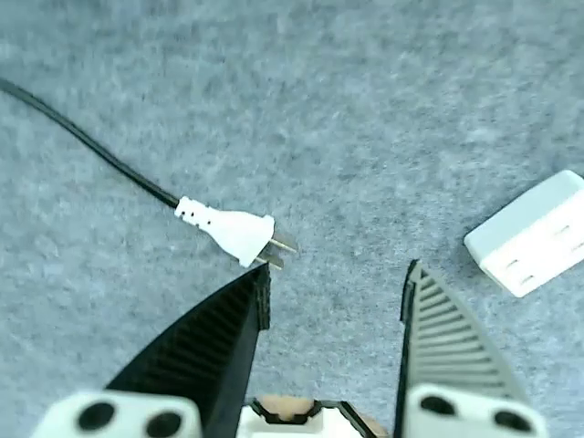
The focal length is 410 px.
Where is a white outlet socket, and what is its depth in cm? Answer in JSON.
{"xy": [533, 233], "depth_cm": 15.6}
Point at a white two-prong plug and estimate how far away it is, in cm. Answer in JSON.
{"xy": [228, 234], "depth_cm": 17.8}
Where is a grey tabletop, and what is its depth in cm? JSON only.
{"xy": [382, 109], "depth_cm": 15.0}
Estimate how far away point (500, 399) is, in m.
0.076
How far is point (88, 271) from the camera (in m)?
0.197
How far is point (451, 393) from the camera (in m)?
0.076
